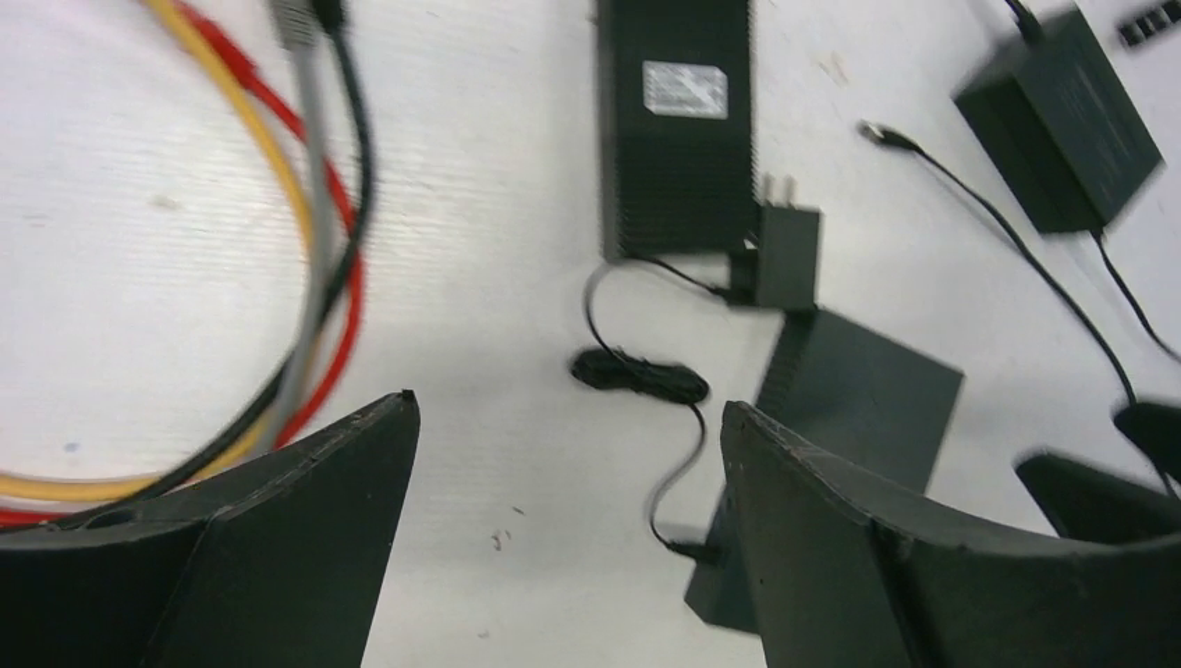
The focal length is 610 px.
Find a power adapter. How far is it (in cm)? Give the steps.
Position in the image: (1043, 103)
Edges: (1008, 42), (1118, 214)
Size in pixels = √((1118 - 1008)² + (214 - 42)²) = 204 px
Physical size ≈ 10.9 cm
Depth = focal length · physical size / size in pixels = 610 · 10.9 / 204 = 32.6 cm
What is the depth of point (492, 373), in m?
0.266
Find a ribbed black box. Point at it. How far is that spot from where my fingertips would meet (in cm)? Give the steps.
Where the fingertips would meet: pixel (566, 410), depth ≈ 14.9 cm
Ribbed black box: pixel (674, 42), depth ≈ 25.3 cm
Forward = object depth - fingertip depth = 25.3 - 14.9 = 10.4 cm
Right of the fingertips ≈ 4.2 cm
Down from the fingertips ≈ -14.3 cm
Straight-line distance = √(forward² + right² + down²) = √(10.4² + 4.2² + (-14.3)²) = 18.2 cm
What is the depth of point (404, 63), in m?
0.247
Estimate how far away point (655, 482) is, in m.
0.292
